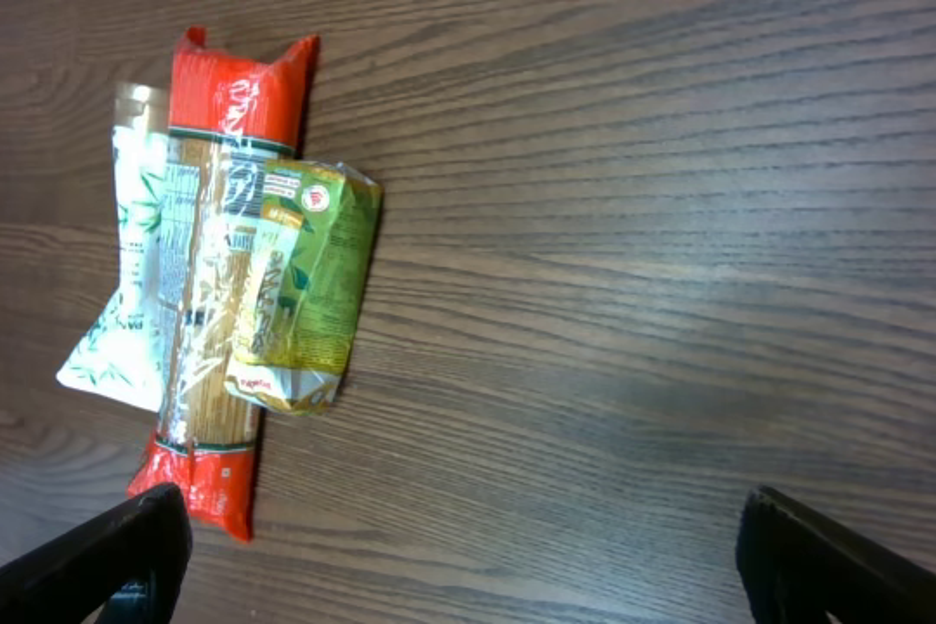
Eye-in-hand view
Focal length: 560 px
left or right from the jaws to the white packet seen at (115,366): Left.
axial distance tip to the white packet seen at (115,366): 25.1 cm.
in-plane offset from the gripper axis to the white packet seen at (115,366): Left: 23.5 cm, down: 11.9 cm.
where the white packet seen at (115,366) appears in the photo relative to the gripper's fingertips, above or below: Above.
